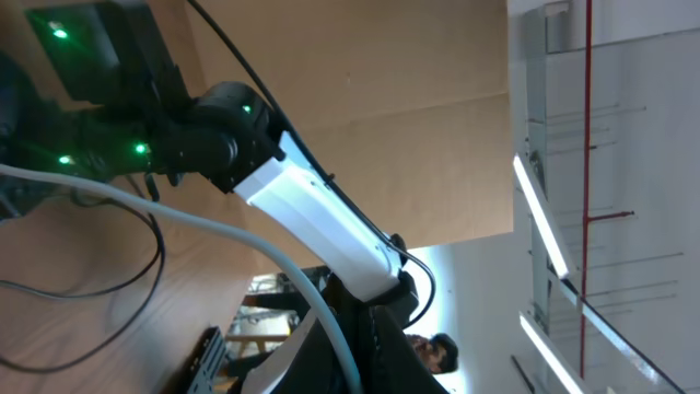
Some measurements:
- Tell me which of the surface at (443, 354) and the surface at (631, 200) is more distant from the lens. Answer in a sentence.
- The surface at (631, 200) sits farther back.
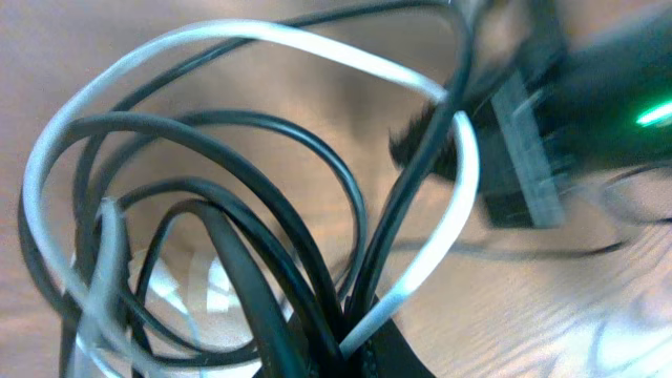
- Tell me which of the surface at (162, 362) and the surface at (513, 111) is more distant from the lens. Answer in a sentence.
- The surface at (162, 362) sits farther back.
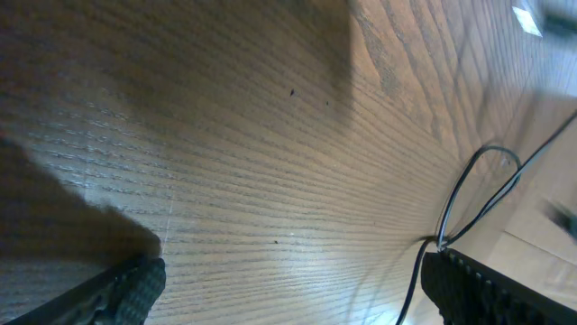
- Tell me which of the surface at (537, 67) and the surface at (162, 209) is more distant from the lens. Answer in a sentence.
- The surface at (537, 67) sits farther back.
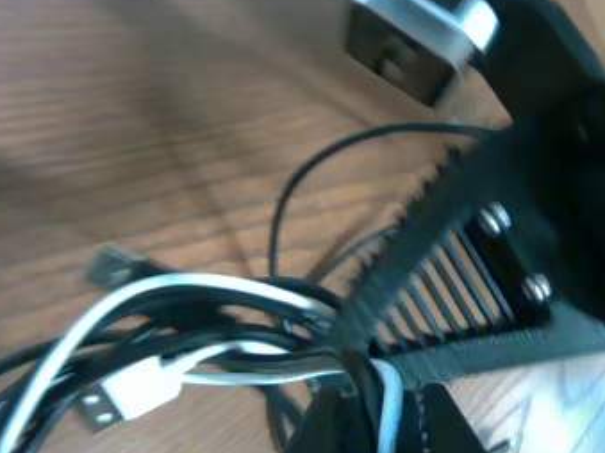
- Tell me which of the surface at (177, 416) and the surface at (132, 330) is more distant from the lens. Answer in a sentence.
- The surface at (177, 416) sits farther back.
